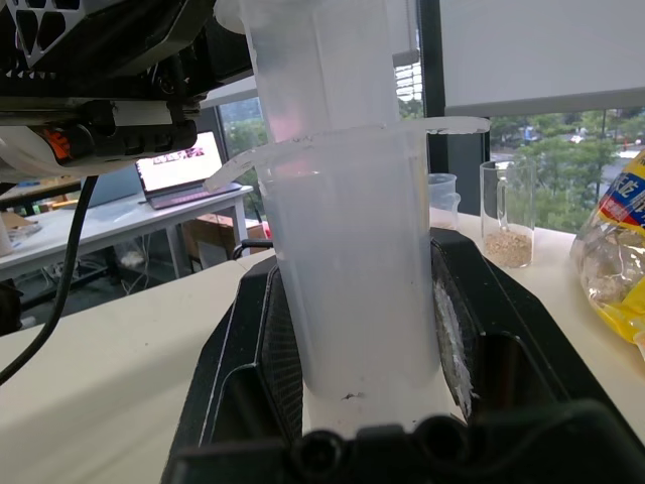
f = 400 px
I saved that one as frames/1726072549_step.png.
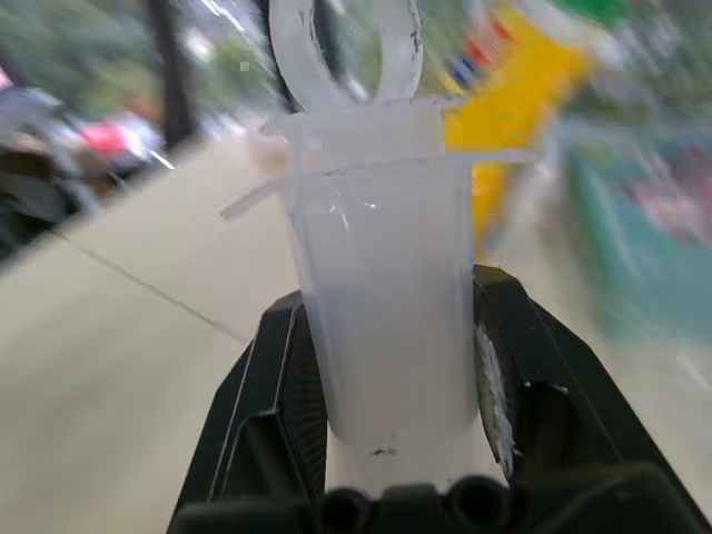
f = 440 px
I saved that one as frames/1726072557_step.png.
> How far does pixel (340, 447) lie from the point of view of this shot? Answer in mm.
Pixel (340, 447) sits 86 millimetres from the camera.
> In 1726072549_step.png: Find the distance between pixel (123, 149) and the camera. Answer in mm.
The distance between the lens and pixel (123, 149) is 117 millimetres.
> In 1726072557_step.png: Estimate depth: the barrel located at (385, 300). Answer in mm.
Relative to the camera, the barrel located at (385, 300) sits at a depth of 78 millimetres.
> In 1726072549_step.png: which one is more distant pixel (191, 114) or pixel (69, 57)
Measured from the camera, the farther of pixel (191, 114) and pixel (69, 57) is pixel (191, 114).
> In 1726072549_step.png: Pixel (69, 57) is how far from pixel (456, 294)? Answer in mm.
The direct distance between pixel (456, 294) and pixel (69, 57) works out to 96 millimetres.
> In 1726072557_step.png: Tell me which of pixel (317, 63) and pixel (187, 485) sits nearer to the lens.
In the depth comparison of pixel (317, 63) and pixel (187, 485), the closer one is pixel (187, 485).
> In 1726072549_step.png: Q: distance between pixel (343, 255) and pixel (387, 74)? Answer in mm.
distance from pixel (343, 255) to pixel (387, 74) is roughly 34 millimetres
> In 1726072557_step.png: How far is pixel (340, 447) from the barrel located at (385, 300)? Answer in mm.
From pixel (340, 447) to the barrel located at (385, 300) it is 31 millimetres.
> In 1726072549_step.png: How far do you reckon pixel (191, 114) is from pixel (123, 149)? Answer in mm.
The direct distance between pixel (191, 114) and pixel (123, 149) works out to 28 millimetres.
